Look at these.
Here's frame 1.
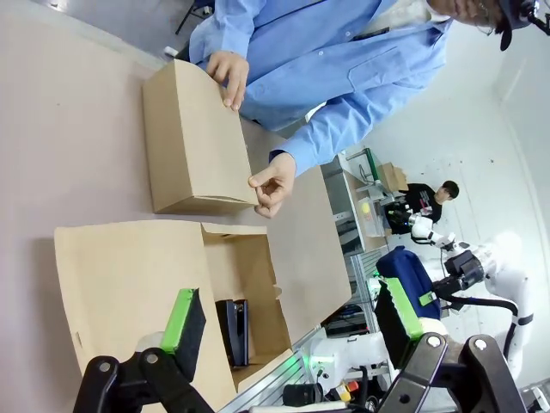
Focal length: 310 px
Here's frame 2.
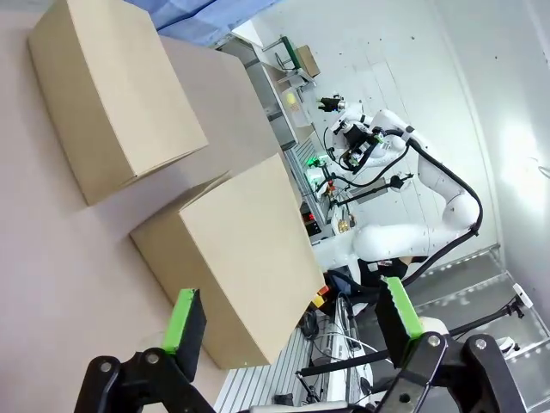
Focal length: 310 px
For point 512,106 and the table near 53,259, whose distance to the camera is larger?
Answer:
point 512,106
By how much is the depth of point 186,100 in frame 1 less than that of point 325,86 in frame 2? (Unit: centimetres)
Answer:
259.0cm
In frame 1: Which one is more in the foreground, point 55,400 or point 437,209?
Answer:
point 55,400
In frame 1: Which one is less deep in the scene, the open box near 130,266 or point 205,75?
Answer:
the open box near 130,266
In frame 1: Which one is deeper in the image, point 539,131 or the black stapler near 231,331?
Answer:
point 539,131
